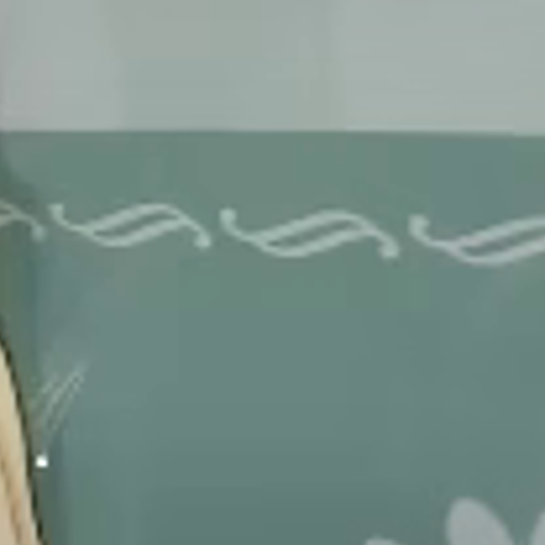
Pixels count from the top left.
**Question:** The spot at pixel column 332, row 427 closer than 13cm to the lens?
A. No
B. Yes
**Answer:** A

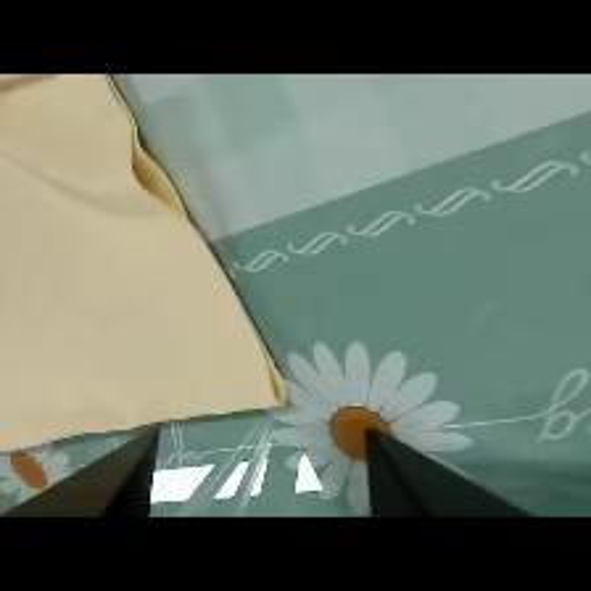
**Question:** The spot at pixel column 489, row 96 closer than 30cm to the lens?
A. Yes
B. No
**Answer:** A

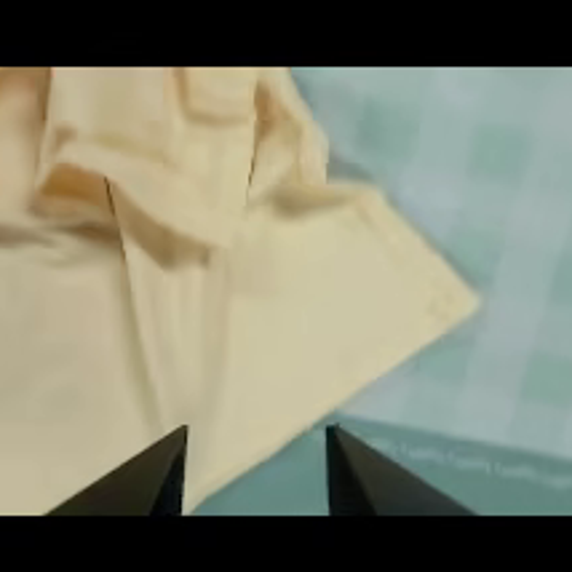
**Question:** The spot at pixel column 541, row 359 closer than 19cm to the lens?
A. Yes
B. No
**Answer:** B

